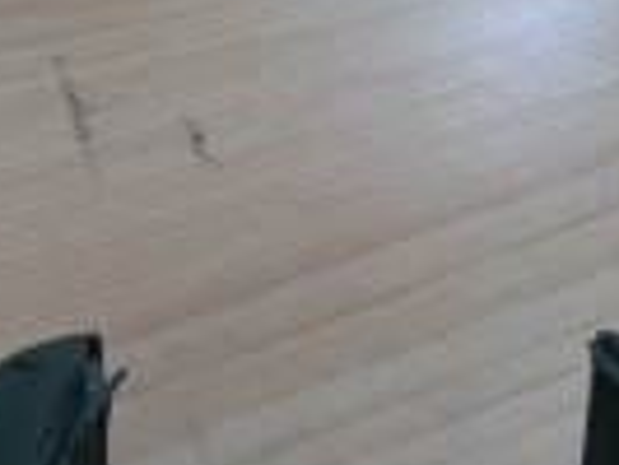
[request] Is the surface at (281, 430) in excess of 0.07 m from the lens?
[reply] Yep.
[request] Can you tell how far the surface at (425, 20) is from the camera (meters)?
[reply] 0.227 m.
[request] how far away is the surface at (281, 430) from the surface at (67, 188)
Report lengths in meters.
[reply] 0.070 m.
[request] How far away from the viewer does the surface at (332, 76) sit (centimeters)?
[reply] 21.5 cm.
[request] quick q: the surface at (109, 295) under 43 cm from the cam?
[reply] Yep.
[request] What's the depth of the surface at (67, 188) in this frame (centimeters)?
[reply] 19.6 cm.
